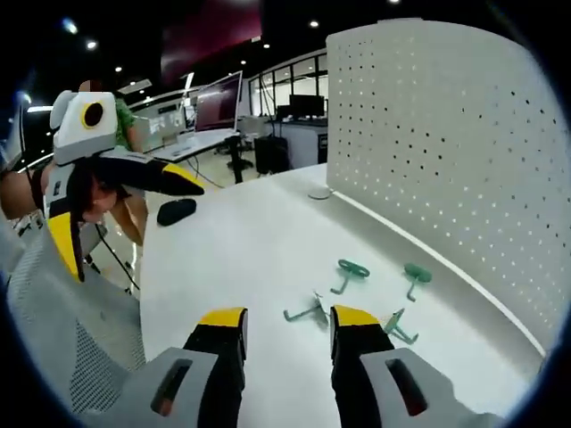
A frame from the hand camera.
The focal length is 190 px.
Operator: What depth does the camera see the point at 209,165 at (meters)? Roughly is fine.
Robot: 3.46
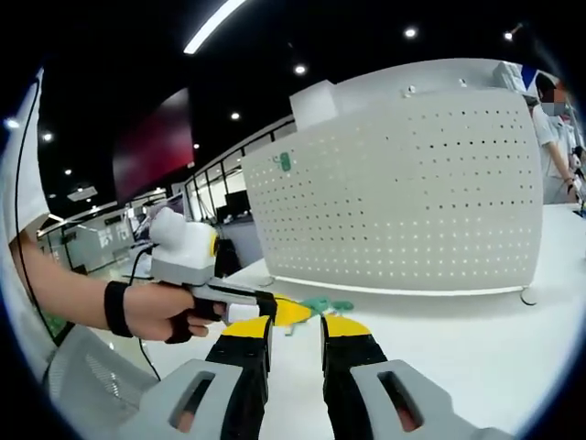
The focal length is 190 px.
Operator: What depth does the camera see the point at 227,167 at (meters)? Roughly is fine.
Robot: 4.89
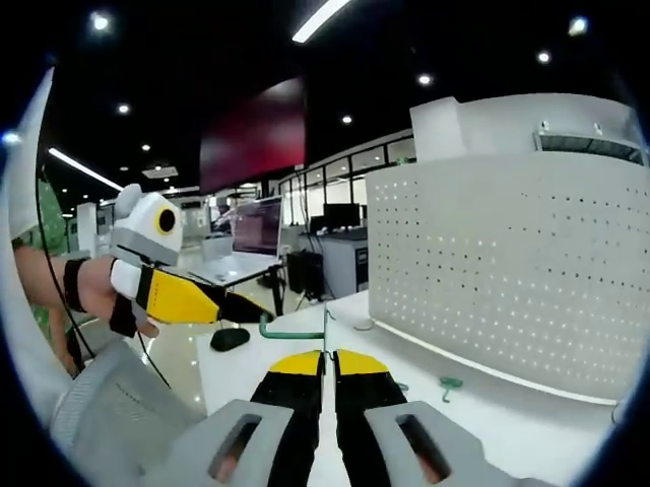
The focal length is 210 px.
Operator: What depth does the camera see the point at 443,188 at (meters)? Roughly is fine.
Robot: 0.32
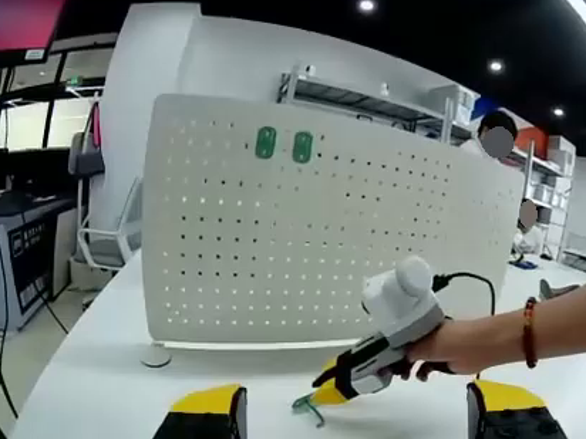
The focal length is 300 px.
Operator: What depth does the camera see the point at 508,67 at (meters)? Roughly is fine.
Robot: 2.63
